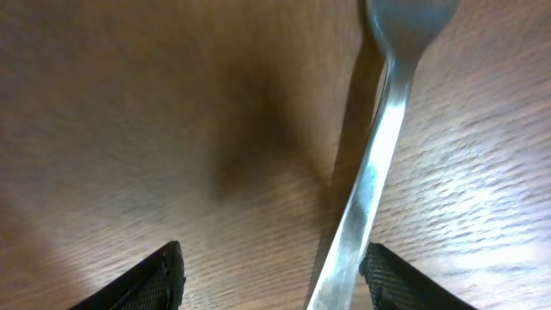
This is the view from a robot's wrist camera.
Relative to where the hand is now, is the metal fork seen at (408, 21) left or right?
right

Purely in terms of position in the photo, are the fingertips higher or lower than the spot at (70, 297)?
The fingertips are higher in the photo.

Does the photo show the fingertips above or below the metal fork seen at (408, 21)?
In the photo, the fingertips are below the metal fork seen at (408, 21).

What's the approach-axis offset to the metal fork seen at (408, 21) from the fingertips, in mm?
I'd say 16 millimeters.

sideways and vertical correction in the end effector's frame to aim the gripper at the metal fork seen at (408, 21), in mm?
It's 39 millimeters to the right and 73 millimeters up in the gripper's frame.

